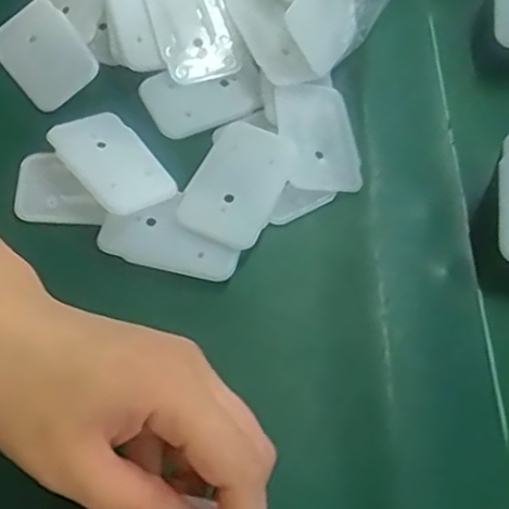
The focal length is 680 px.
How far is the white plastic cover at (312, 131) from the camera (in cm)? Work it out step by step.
Edge pixels: (304, 84), (329, 191)
True span ≈ 6.0 cm
Span in pixels = √((329 - 304)² + (191 - 84)²) = 110 px
Depth = focal length · true span / span in pixels = 680 · 6.0 / 110 = 37.1 cm
